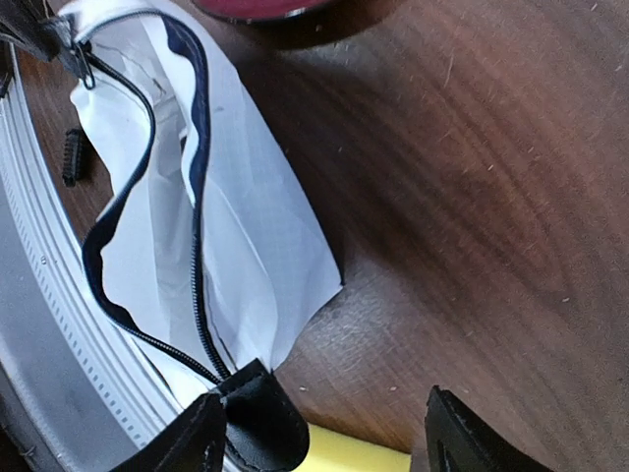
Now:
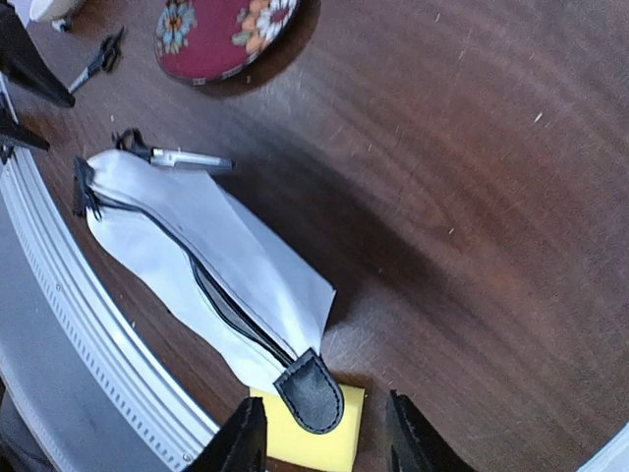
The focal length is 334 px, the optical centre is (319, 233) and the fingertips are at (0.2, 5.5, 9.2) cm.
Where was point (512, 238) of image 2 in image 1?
[625, 319]
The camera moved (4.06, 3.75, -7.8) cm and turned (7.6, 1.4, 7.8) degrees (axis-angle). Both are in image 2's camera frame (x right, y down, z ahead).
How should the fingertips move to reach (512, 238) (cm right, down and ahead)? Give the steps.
In image 1: (625, 319)
Lens distortion: too large to triangulate
Depth by eye ≈ 20.4 cm
Right of the camera ≈ 13.3 cm
Down from the camera ≈ 0.3 cm
Offset = (right, down, depth) - fingertips = (13.3, 0.3, 20.4) - (0.2, 5.5, 9.2) = (13.1, -5.2, 11.2) cm
Between the fingers? no
